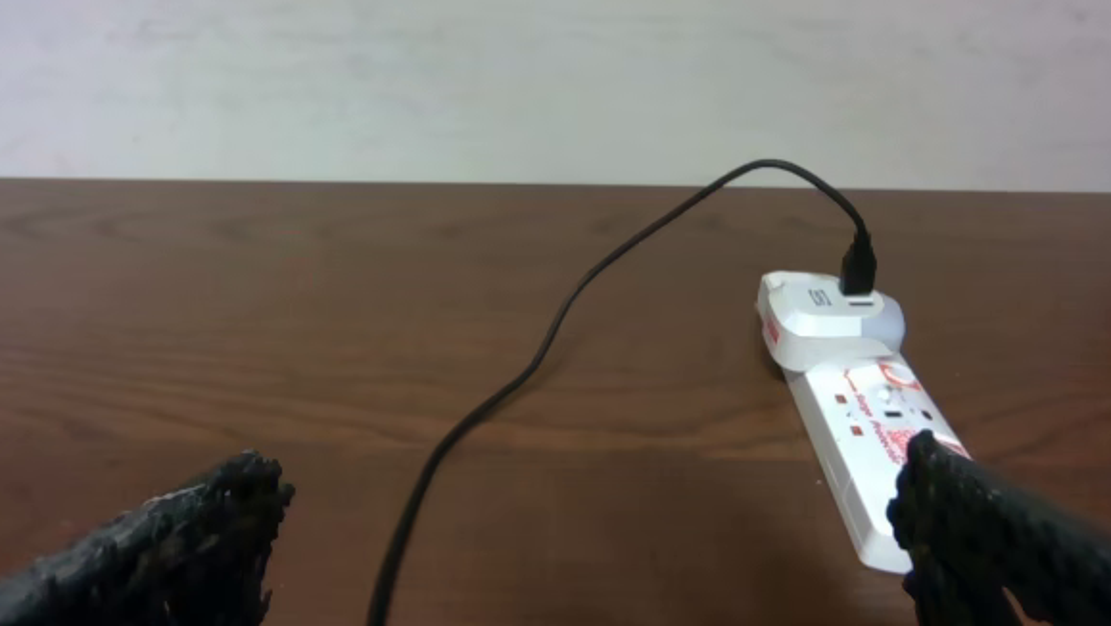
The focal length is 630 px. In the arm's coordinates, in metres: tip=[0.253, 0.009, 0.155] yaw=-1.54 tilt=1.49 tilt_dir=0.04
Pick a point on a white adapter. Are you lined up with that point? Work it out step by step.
White adapter: pixel (835, 335)
Going straight down, the gripper lands: below the picture
Error right in the picture: about 0.134 m
Error up in the picture: about 0.207 m
Picture right, in the arm's axes = (cos(yaw), sin(yaw)) = (cos(-1.54), sin(-1.54)) = (0.031, -1.000)
Picture up, in the arm's axes = (-sin(yaw), cos(yaw)) = (1.000, 0.031)
Move = error right * picture right + error up * picture up = 0.134 * (0.031, -1.000) + 0.207 * (1.000, 0.031) = (0.211, -0.128) m
New position = tip + move = (0.253, 0.009) + (0.211, -0.128) = (0.464, -0.119) m
Length of the move = sqrt(0.211^2 + (-0.128)^2) = 0.247 m
Lined up (within 0.02 m)? 0.247 >= 0.02, so no
